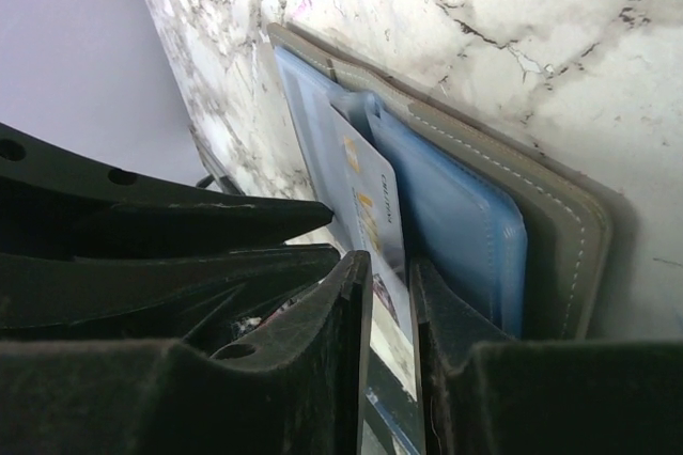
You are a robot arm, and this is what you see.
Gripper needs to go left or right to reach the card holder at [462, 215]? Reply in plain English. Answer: The card holder at [462, 215] is positioned to the gripper's right.
